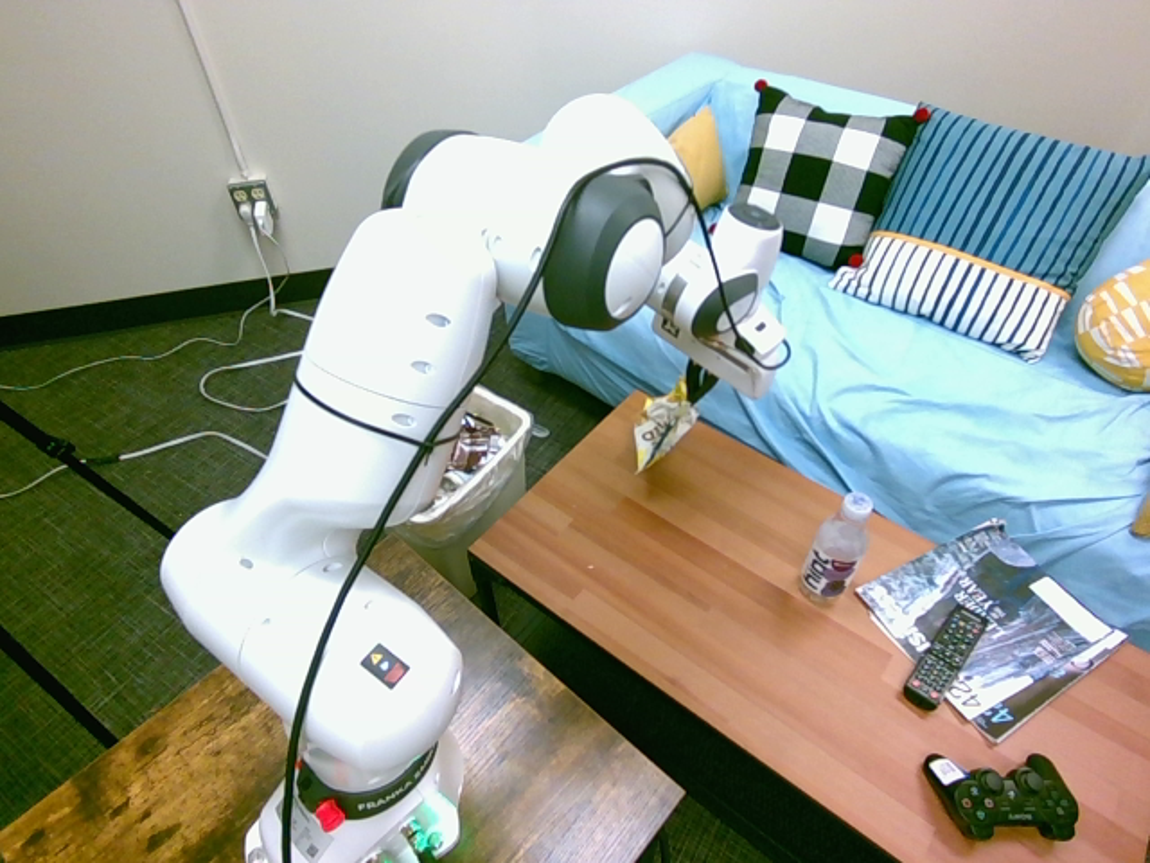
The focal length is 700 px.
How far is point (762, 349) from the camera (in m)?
0.92
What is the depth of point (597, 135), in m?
0.52
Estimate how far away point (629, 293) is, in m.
0.46
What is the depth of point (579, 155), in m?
0.52
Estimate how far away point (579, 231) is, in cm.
44.3
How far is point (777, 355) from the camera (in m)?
0.96
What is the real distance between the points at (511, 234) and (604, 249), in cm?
6.7
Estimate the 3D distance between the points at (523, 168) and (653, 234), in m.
0.10
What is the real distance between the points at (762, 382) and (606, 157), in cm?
51.8
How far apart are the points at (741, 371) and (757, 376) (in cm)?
3.1
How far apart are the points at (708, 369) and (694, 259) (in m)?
0.24
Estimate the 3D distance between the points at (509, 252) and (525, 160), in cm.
6.5
